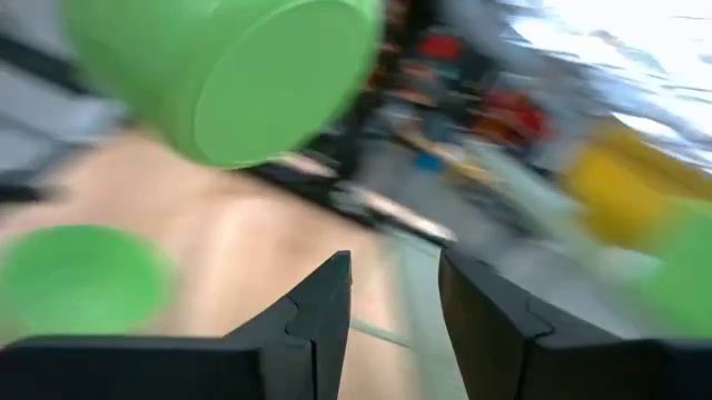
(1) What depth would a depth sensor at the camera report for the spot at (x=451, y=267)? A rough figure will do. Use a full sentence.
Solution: Measured from the camera, the spot at (x=451, y=267) is 0.09 m away.
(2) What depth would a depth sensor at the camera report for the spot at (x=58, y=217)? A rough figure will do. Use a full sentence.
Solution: Measured from the camera, the spot at (x=58, y=217) is 0.36 m away.
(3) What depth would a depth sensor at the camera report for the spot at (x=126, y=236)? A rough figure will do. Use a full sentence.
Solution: Measured from the camera, the spot at (x=126, y=236) is 0.34 m away.
